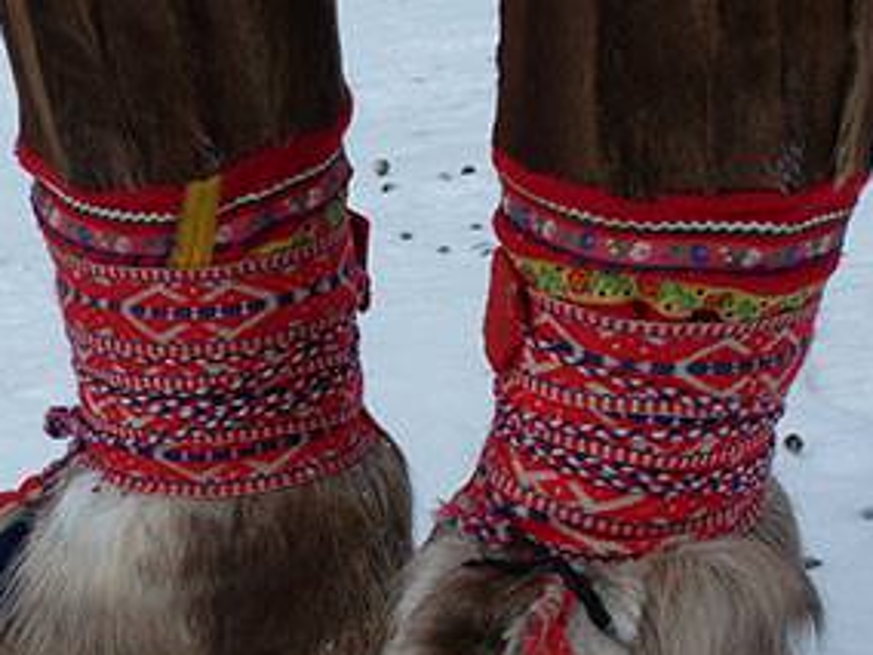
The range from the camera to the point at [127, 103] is 161 cm.
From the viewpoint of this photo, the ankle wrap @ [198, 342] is 166 cm away.
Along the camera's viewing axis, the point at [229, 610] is 171 cm out.
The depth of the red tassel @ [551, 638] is 151 cm.
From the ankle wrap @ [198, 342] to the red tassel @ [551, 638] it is 26 cm.
